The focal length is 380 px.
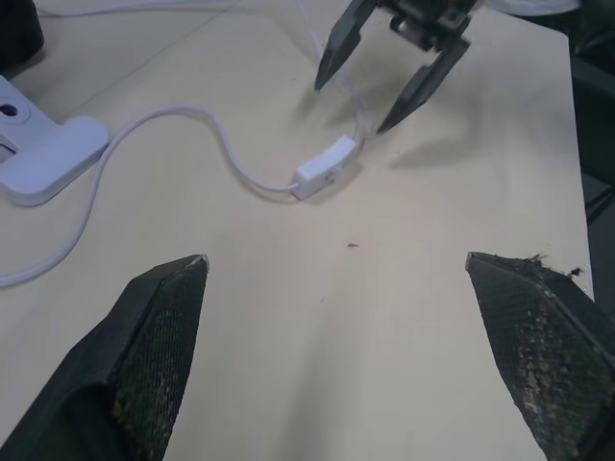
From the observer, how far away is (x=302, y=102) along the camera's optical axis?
0.338 metres

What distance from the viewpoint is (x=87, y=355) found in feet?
0.198

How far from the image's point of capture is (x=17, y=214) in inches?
9.90

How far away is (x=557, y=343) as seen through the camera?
6.6cm

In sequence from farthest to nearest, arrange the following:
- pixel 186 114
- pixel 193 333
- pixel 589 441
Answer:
pixel 186 114
pixel 193 333
pixel 589 441

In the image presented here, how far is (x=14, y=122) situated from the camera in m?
0.263

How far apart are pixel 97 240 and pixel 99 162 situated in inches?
2.62

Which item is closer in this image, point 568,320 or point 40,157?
point 568,320

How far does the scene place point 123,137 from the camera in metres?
0.295

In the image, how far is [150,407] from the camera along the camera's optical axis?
0.067m

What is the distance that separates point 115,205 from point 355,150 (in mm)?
184

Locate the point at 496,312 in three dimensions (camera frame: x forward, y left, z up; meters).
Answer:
(0.087, -0.044, -0.019)

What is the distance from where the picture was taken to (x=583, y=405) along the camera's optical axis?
0.061 m

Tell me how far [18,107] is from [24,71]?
81 millimetres

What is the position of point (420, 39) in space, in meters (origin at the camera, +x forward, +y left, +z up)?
(0.267, -0.081, 0.138)

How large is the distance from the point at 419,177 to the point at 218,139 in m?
0.166

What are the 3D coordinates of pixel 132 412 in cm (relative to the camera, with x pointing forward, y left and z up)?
(6.1, 2.8, -2.9)

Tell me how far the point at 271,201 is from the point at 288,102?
0.368 ft

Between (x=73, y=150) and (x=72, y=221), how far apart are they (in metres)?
0.056

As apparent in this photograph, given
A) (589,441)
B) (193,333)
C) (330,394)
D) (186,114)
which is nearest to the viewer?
(589,441)

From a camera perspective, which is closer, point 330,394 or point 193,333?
point 193,333

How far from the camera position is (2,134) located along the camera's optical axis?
257 millimetres
